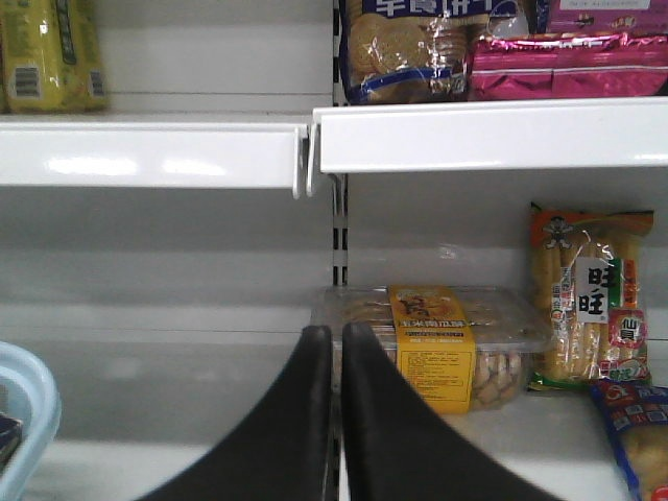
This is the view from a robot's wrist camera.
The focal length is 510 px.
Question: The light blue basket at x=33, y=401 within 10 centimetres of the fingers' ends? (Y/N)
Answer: N

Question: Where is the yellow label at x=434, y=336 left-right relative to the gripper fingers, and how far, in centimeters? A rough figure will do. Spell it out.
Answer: Ten centimetres right

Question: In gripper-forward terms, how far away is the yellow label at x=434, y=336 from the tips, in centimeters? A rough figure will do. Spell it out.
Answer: Thirty-two centimetres

